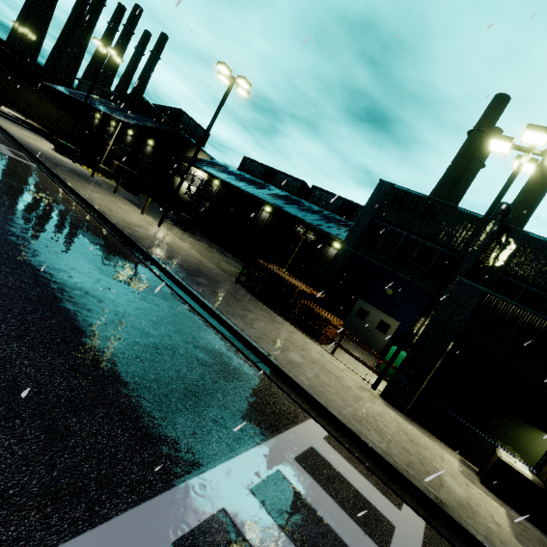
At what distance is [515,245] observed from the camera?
16344 mm

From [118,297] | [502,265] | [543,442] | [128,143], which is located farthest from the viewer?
[128,143]

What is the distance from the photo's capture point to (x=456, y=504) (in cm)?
642

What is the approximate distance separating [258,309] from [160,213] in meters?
18.7

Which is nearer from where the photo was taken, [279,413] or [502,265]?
[279,413]

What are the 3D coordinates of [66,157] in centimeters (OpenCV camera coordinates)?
(-1782, -987, 2733)

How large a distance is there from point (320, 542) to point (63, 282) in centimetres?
706

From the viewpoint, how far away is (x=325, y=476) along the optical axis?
5.41 m

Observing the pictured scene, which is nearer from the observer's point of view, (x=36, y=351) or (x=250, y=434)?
(x=36, y=351)

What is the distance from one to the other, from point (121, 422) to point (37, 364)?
1.48 m

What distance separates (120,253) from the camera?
11.3m

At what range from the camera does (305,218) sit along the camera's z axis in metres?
25.7

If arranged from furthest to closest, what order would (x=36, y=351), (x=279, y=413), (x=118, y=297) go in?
(x=118, y=297) → (x=279, y=413) → (x=36, y=351)

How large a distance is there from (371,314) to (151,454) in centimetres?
1761

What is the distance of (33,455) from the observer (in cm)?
319

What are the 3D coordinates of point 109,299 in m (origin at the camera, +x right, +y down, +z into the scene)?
(-3.92, 0.64, 7.43)

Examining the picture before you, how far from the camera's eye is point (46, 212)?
11129mm

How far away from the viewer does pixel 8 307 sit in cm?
522

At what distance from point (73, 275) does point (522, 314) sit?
12874mm

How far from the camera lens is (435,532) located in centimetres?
555

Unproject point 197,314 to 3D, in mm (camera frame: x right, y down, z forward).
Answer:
(-2384, 1294, 9659)

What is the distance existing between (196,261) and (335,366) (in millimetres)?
8578

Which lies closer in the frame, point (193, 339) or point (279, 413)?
point (279, 413)
